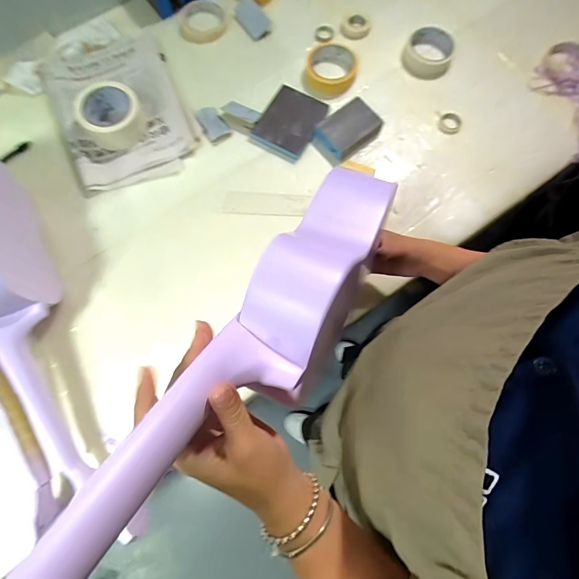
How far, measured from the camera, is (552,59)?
0.62 metres

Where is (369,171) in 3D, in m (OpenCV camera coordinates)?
(0.135, -0.201, 0.601)

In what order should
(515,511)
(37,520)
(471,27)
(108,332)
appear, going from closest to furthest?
1. (515,511)
2. (37,520)
3. (108,332)
4. (471,27)

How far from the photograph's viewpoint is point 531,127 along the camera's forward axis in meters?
0.59

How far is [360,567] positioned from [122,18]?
3.201ft

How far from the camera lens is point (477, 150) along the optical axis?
57.8cm

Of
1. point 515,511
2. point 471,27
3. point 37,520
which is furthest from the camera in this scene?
point 471,27

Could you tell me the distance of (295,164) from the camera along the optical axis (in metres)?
0.61

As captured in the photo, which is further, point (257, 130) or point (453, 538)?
point (257, 130)

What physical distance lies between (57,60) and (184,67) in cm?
23.1

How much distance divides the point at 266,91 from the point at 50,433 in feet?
2.31

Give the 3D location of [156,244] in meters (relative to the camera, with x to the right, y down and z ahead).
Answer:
(-0.220, -0.075, 0.585)

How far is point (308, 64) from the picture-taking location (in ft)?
2.01

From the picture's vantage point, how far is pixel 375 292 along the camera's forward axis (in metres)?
0.56

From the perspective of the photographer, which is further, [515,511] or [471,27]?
[471,27]

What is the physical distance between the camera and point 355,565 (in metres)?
0.27

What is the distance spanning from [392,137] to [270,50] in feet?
0.89

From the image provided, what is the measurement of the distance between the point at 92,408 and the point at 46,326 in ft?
0.46

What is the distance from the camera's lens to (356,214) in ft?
1.17

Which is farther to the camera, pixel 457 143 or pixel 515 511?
pixel 457 143

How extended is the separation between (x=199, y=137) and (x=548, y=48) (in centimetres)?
63.2

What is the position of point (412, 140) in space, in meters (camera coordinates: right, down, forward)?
(0.211, -0.257, 0.606)

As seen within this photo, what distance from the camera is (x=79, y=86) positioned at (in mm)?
644
